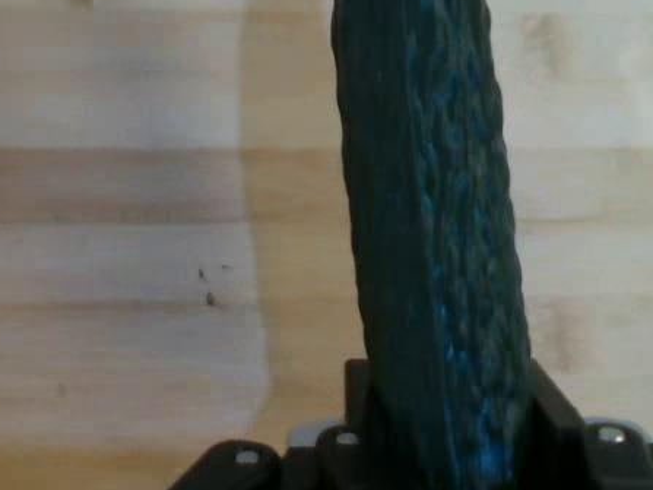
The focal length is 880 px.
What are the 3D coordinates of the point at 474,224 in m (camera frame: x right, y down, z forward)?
(0.025, -0.003, 0.149)

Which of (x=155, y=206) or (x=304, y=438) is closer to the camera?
(x=304, y=438)

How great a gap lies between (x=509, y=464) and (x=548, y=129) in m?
0.169

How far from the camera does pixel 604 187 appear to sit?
0.288 meters

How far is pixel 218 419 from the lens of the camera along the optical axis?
25.0cm

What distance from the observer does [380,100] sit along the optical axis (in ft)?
0.493

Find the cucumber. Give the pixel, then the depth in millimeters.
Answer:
(436, 198), 147 millimeters

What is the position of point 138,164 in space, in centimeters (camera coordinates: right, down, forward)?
(-5.8, -2.5, 27.0)

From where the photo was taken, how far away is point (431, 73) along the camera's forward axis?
14.8cm

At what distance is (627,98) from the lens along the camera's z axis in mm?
298

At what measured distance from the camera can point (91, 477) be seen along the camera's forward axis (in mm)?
241

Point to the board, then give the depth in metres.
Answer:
(107, 198), 0.265 metres

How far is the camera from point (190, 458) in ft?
0.807

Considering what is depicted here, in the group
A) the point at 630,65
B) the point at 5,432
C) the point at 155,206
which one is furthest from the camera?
the point at 630,65

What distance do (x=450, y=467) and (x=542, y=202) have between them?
0.516 feet

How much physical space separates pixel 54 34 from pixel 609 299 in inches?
7.55

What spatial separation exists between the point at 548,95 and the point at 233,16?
0.106m

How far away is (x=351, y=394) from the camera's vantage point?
0.159 metres

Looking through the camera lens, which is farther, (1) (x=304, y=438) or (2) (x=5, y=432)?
(2) (x=5, y=432)
